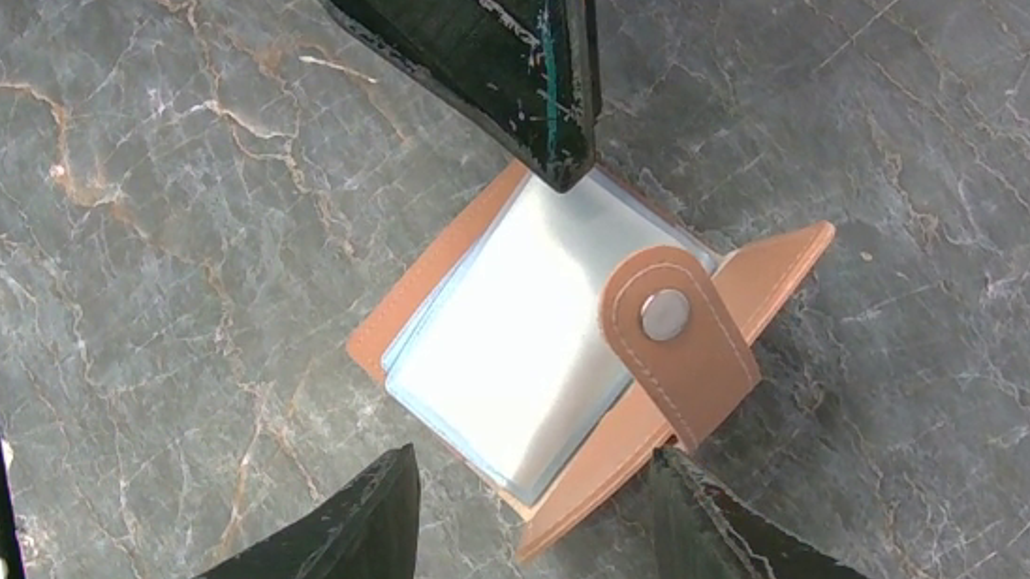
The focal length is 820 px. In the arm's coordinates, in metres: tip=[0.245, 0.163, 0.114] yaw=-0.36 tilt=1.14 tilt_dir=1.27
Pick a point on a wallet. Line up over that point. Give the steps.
Wallet: pixel (525, 341)
Spot straight below the gripper: (569, 503)
Gap right in the image ≈ -0.015 m
Gap up in the image ≈ 0.050 m
Image right, in the arm's axes = (cos(yaw), sin(yaw)) = (cos(-0.36), sin(-0.36)) = (0.936, -0.352)
Image up, in the arm's axes = (-sin(yaw), cos(yaw)) = (0.352, 0.936)
Move = gap right * image right + gap up * image up = -0.015 * (0.936, -0.352) + 0.050 * (0.352, 0.936) = (0.004, 0.052) m
Target = tip + move = (0.245, 0.163) + (0.004, 0.052) = (0.249, 0.215) m
Length of the move = sqrt(0.004^2 + 0.052^2) = 0.052 m
Already lined up (within 0.02 m)? 0.052 >= 0.02, so no
